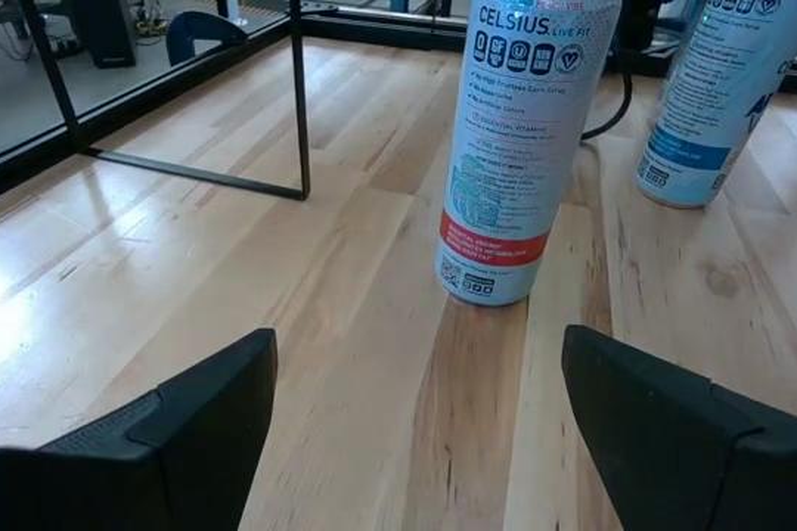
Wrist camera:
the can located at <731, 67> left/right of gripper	Right.
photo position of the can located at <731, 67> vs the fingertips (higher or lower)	Higher.
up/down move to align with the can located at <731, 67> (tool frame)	Up by 0.073 m.
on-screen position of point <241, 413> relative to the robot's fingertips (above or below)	Below.
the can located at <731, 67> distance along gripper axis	0.220 m.
